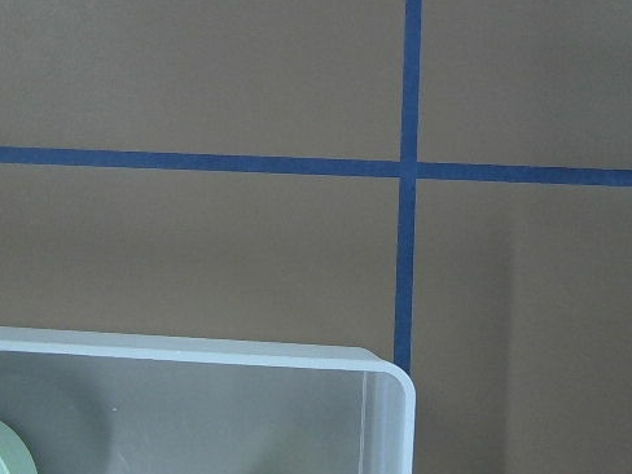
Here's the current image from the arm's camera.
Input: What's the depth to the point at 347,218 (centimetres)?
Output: About 35.8 cm.
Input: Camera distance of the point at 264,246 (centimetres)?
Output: About 35.9 cm.
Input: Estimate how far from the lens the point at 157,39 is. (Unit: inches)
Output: About 14.5 in.
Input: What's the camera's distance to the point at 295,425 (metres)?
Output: About 0.352 m.
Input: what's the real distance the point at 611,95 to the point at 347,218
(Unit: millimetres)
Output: About 173 mm.
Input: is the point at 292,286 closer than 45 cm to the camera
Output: Yes.
